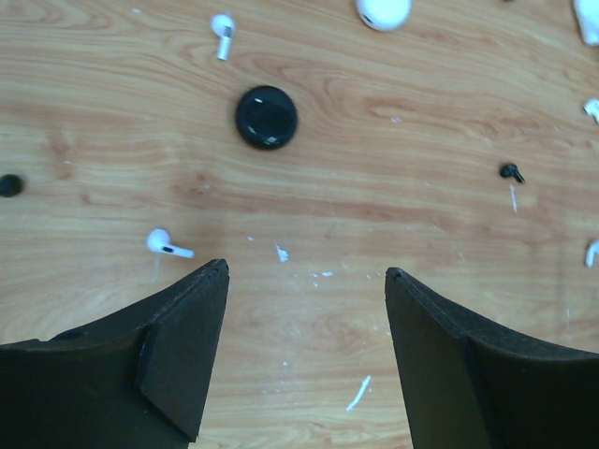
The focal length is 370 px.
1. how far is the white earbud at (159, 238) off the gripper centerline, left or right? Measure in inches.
left 4.0 in
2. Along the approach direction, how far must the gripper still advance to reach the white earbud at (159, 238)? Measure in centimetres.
roughly 7.2 cm
